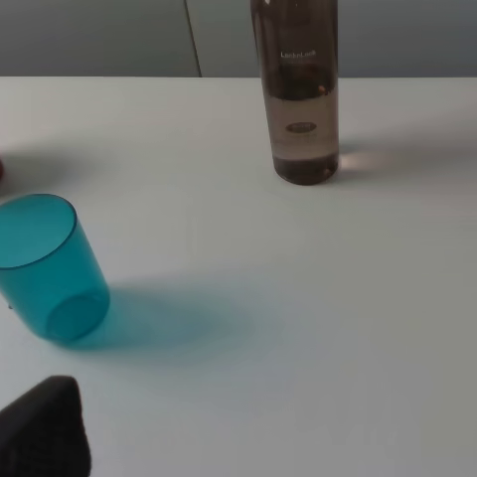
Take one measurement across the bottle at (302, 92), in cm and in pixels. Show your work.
Actual span ≈ 6.2 cm
Edges: (263, 93), (337, 92)
Apparent span = √((337 − 263)² + (93 − 92)²) = 74 px
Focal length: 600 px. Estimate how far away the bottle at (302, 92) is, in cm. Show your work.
Depth = focal length × actual span ÷ apparent span = 600 × 6.2 ÷ 74 = 50.3 cm
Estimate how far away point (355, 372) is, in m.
0.42
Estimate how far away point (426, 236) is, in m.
0.51
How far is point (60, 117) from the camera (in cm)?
63.9
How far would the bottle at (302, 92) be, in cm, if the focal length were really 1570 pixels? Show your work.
Depth = focal length × actual span ÷ apparent span = 1570 × 6.2 ÷ 74 = 131.5 cm
